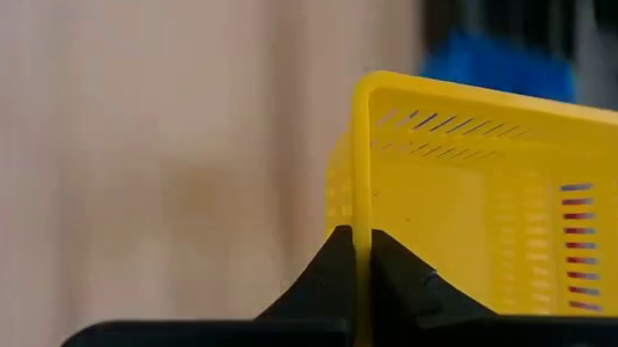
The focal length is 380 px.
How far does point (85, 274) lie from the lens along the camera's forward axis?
0.221 meters

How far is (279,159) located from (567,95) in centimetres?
27.9

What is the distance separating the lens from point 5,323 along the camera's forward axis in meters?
0.205

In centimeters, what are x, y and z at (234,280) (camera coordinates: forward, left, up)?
(26.3, 5.2, -7.4)

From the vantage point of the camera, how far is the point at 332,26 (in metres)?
0.293

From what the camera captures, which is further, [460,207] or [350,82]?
[350,82]

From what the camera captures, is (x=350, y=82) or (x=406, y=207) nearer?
(x=406, y=207)

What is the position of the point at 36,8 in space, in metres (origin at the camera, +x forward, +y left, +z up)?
(0.207, 0.146, 0.088)

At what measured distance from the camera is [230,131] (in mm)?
259

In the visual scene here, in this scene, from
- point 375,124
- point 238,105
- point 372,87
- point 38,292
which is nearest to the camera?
point 372,87

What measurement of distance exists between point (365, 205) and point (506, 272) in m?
0.116

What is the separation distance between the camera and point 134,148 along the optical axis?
9.11 inches

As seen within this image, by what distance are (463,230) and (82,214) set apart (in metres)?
0.207

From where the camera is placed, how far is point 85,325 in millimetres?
222

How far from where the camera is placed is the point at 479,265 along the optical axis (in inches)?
6.61

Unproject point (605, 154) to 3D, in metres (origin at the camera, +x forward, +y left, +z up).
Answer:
(0.156, -0.129, 0.008)

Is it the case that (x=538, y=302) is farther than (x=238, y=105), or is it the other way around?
(x=238, y=105)

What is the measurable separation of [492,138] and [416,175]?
0.036m

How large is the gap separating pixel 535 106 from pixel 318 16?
0.205 m

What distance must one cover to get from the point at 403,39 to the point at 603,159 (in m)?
0.206

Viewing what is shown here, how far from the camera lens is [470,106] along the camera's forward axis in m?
0.118

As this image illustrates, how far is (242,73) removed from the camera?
0.857ft

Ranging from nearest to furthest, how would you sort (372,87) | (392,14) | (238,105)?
(372,87), (238,105), (392,14)
